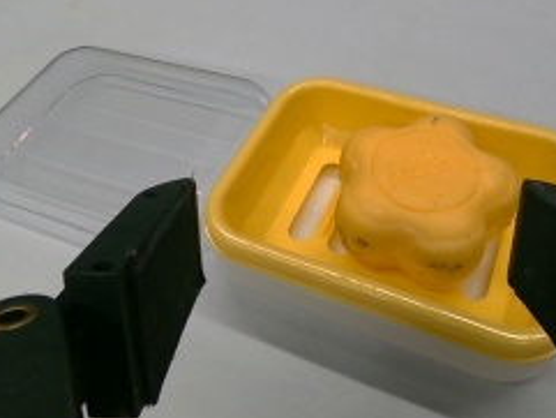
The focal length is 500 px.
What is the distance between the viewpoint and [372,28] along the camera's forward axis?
29.0 centimetres

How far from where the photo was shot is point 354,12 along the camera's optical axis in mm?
302

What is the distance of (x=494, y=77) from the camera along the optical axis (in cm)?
25.5

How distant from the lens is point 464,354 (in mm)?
175

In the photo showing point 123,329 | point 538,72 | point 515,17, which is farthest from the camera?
point 515,17

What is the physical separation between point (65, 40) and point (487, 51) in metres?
0.25

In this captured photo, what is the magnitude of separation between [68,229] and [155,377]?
6.94 inches

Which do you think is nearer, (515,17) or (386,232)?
(386,232)

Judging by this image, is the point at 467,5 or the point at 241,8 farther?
the point at 241,8

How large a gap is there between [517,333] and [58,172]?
216mm

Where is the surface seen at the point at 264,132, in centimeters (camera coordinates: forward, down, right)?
(20.3, -3.1, -0.5)

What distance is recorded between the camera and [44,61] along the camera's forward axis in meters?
0.31

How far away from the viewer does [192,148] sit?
9.89 inches

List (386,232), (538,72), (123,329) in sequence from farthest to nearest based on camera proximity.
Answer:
(538,72), (386,232), (123,329)

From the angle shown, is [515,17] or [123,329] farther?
[515,17]

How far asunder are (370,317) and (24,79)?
0.809 feet

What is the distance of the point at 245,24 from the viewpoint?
30.7 centimetres

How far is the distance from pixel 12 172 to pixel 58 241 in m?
0.06

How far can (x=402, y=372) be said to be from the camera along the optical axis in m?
0.18

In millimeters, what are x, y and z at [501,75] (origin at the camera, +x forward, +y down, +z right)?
(255, -71, 119)

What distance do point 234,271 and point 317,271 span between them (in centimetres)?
4.7

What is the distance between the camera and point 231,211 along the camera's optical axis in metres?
0.19

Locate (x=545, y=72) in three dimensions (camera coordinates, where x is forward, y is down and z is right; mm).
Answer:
(253, -72, 142)
